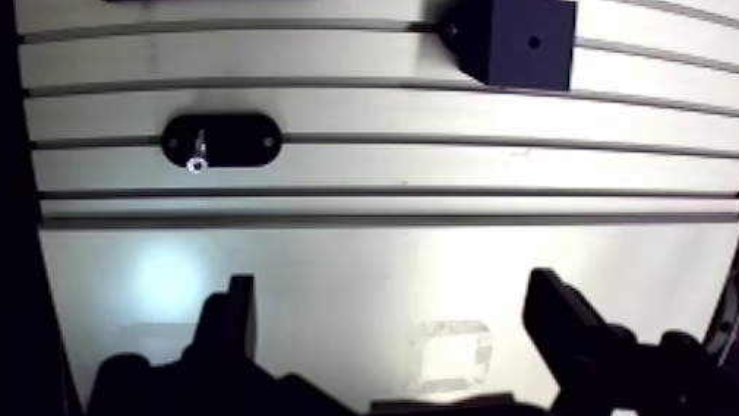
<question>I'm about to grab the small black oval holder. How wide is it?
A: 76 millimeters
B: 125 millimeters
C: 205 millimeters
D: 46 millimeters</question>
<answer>D</answer>
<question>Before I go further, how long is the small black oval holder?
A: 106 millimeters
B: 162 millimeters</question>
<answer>A</answer>
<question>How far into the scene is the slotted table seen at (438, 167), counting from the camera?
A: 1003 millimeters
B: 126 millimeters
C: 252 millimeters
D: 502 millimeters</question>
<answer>D</answer>
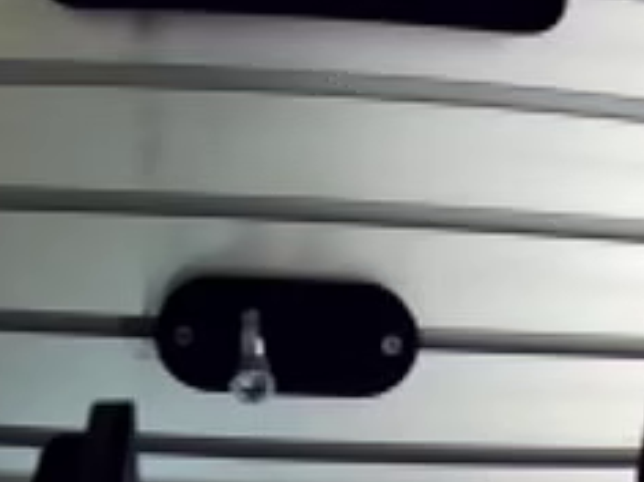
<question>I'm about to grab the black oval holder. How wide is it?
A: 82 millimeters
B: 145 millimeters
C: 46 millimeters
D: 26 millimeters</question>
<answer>C</answer>
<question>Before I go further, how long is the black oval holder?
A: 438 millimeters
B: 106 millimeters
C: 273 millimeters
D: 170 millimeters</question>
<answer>B</answer>
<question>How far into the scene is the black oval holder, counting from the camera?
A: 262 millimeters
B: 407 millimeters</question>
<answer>B</answer>
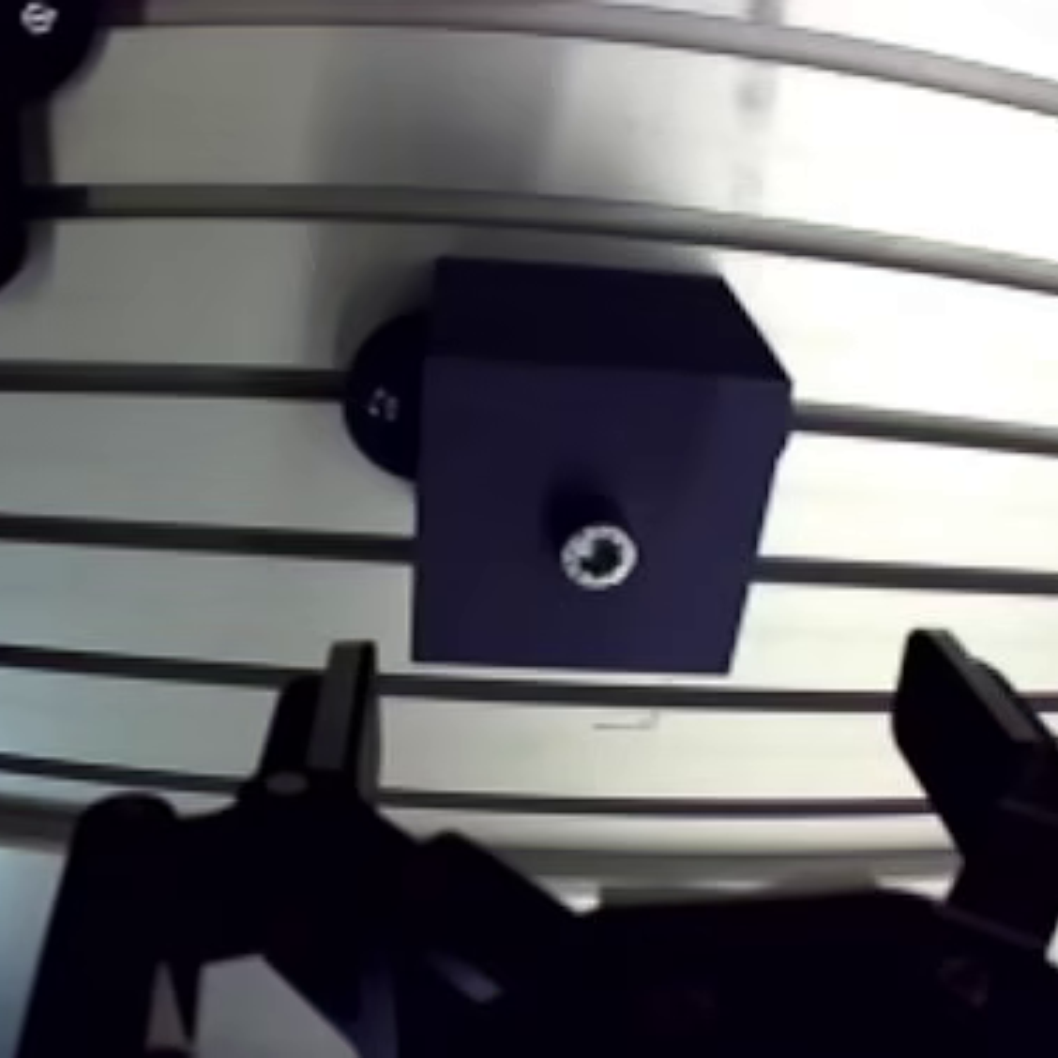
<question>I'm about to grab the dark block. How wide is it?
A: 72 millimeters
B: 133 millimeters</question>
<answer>A</answer>
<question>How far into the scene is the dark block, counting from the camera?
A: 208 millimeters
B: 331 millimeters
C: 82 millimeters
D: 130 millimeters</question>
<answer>A</answer>
